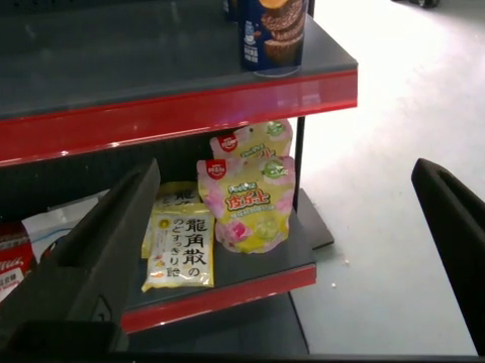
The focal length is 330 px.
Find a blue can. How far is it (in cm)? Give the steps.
Pixel: (270, 35)
Edges: (240, 37), (303, 37)
Apparent size = 303 - 240 = 63 px
Physical size: about 6.1 cm
Depth = focal length * physical size / apparent size = 330 * 6.1 / 63 = 32.0 cm
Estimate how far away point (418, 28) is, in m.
2.532
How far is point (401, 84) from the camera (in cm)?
200.6
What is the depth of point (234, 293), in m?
0.647
